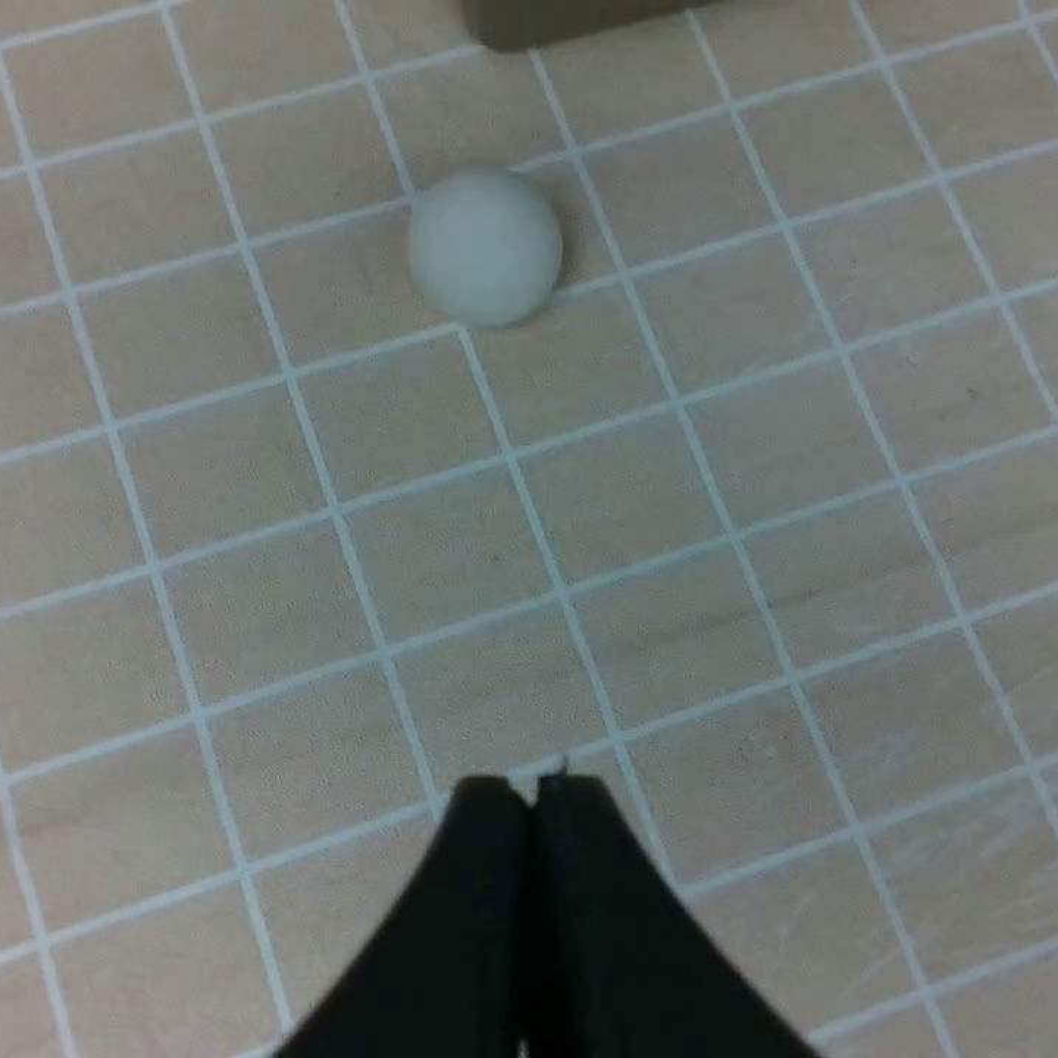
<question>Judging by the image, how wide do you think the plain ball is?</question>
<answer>roughly 4 cm</answer>
